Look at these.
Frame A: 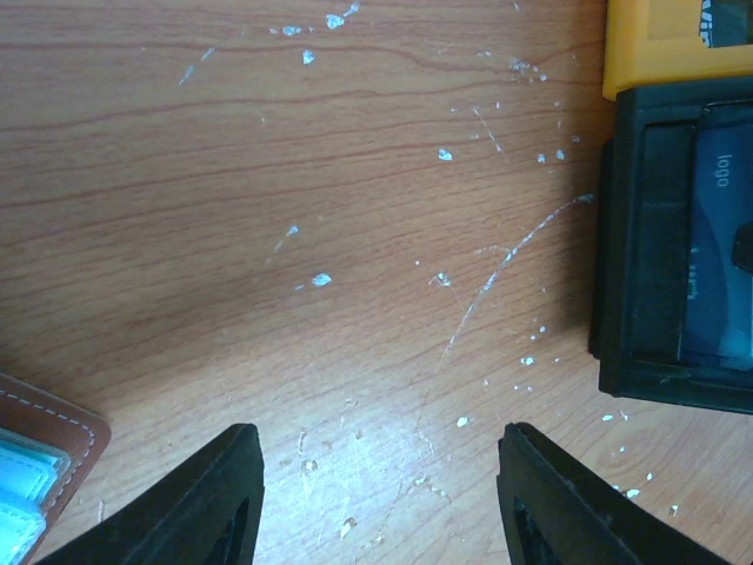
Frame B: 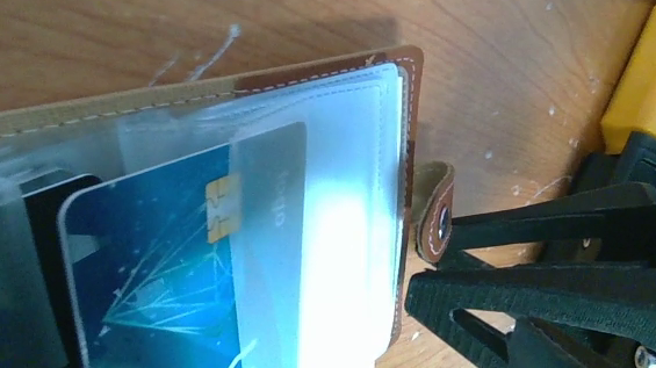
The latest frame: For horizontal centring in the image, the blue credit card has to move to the right.
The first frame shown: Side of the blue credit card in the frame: right.
